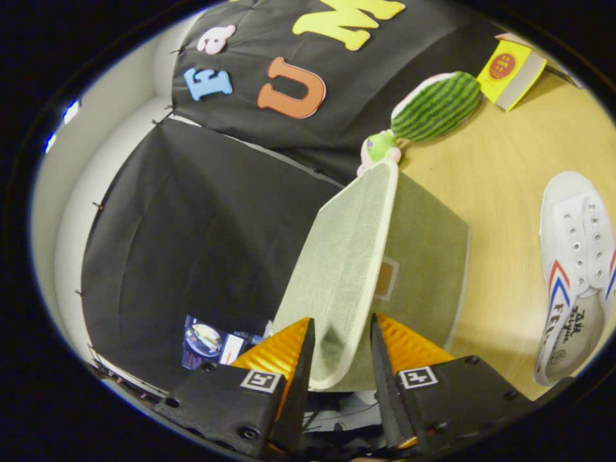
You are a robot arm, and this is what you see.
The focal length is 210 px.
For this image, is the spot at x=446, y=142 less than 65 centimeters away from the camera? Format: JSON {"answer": true}
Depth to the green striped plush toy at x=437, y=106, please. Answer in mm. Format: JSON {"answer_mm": 301}
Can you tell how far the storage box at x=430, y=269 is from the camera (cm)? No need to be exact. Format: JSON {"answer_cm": 18}
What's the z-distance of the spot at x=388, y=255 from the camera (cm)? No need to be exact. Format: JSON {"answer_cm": 16}
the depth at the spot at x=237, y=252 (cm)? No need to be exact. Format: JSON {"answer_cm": 97}
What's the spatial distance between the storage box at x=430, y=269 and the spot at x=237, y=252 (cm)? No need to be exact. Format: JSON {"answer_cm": 92}
